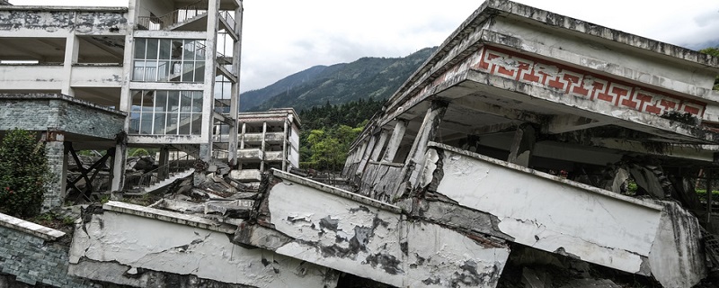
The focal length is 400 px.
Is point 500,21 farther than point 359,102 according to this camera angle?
No

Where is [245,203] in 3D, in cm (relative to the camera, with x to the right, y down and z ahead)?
(-268, 141, 953)

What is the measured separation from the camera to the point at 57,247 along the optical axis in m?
6.27

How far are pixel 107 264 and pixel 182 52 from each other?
1202cm

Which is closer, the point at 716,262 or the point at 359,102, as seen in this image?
the point at 716,262

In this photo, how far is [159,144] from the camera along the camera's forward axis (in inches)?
611

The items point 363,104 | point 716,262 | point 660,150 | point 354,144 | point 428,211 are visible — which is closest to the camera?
point 428,211

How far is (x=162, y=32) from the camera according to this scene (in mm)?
15695

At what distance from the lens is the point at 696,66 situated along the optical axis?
5.96 m

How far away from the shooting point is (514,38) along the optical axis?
5.63m

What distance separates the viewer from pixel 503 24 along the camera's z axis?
18.8 feet

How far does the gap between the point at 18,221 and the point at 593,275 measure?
31.6ft

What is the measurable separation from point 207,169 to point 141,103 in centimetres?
352

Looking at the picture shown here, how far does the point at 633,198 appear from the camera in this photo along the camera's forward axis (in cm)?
580

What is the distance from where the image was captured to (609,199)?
581 cm

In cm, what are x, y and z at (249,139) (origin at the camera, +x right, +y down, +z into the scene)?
(-1139, -51, 4188)

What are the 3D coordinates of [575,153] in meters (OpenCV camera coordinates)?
(5.82, 0.25, 10.91)

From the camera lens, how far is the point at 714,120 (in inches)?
352

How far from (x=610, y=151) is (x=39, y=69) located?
19.5 m

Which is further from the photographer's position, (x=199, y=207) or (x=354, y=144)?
(x=354, y=144)

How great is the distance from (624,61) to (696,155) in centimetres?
601

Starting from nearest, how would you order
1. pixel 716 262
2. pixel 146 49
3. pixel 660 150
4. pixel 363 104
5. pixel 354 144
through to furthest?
pixel 716 262 < pixel 660 150 < pixel 146 49 < pixel 354 144 < pixel 363 104

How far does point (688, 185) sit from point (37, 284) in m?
16.4
